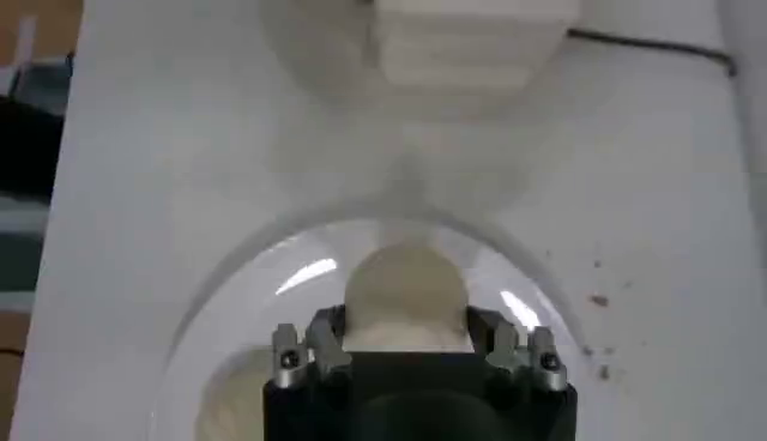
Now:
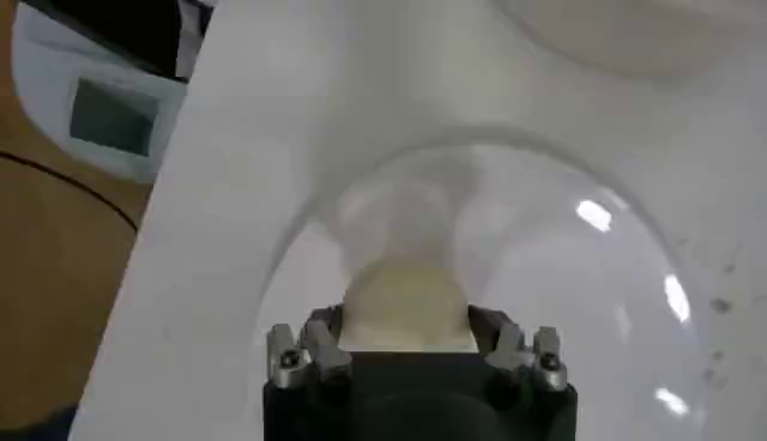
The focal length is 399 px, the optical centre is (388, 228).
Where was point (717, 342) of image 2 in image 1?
[610, 334]
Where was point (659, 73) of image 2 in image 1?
[485, 106]
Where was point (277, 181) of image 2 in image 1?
[152, 307]
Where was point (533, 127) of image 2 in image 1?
[384, 186]
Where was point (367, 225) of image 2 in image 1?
[245, 326]
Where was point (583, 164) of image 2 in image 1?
[439, 207]
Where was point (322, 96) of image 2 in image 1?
[179, 214]
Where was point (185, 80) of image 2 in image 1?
hidden
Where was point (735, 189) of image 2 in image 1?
[582, 190]
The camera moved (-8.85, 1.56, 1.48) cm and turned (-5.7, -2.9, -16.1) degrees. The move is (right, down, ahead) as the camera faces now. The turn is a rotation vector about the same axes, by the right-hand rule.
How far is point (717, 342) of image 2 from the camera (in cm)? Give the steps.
Match in image 1: (610, 334)
Lens distortion: small
Corrected for the turn = (610, 334) rotated by (5.7, 2.9, 16.1) degrees = (597, 355)
Shift in x = 597 - 717 = -120 px
Pixels from centre = 597 - 388 = 209 px
Depth = (focal length * move right - pixels from centre * move ahead) / shift = (399 * (-8.85) - 209 * 1.48) / (-120) = (-3531.15 - 309.32) / (-120) = -3840.47 / (-120) = 32.0 cm
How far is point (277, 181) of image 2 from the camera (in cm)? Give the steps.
Match in image 1: (152, 307)
Lens distortion: small
Corrected for the turn = (152, 307) rotated by (5.7, 2.9, 16.1) degrees = (173, 202)
Shift in x = 173 - 277 = -104 px
Pixels from centre = 173 - 388 = -215 px
Depth = (focal length * move right - pixels from centre * move ahead) / shift = (399 * (-8.85) - (-215) * 1.48) / (-104) = (-3531.15 - (-318.2)) / (-104) = -3212.95 / (-104) = 30.9 cm
